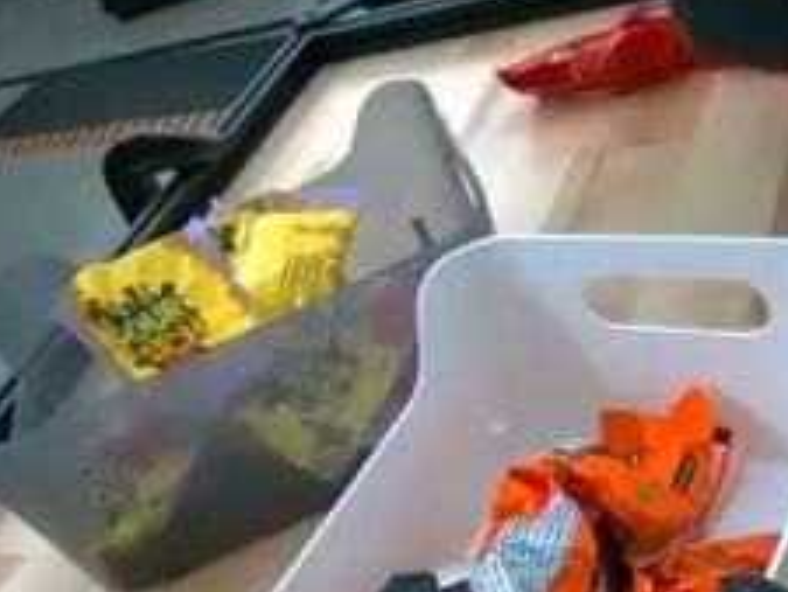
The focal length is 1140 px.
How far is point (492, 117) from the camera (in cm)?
57.9
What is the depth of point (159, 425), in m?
0.36
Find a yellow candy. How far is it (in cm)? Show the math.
Pixel: (155, 306)
Endpoints: (88, 335), (226, 273)
Size in the image = sqrt((226 - 88)^2 + (335 - 273)^2) = 151 px
Physical size: about 5.5 cm
Distance = focal length * physical size / size in the image = 1140 * 5.5 / 151 = 41.5 cm
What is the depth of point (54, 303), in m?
0.46
